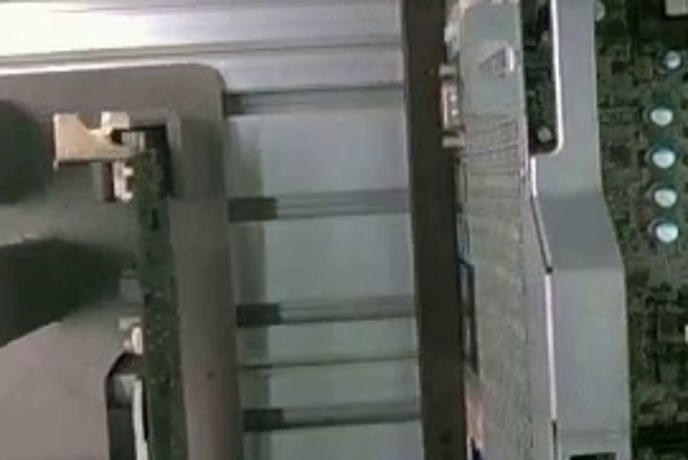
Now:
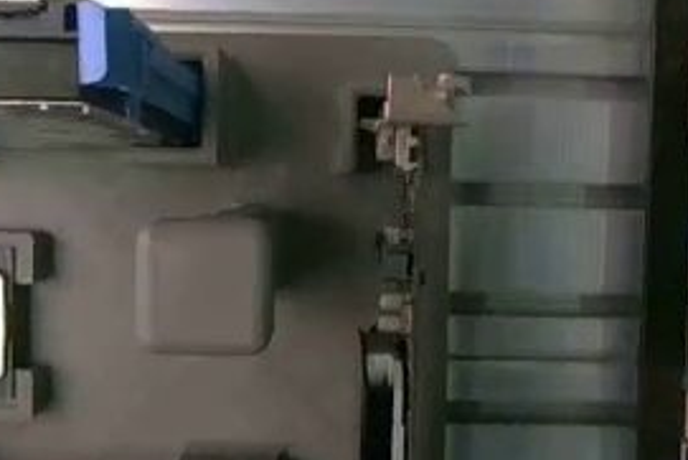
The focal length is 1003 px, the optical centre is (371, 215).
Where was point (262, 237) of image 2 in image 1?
out of view
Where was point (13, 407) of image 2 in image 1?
out of view
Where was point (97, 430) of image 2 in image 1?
out of view
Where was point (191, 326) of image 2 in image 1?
out of view
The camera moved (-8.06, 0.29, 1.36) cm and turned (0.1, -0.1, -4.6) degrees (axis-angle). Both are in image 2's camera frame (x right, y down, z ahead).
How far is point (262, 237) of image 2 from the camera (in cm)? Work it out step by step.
Same point in image 1: out of view, so can't triangulate
Depth ≈ 21.8 cm
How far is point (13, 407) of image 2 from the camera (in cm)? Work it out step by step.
Same point in image 1: out of view, so can't triangulate
Depth ≈ 34.3 cm
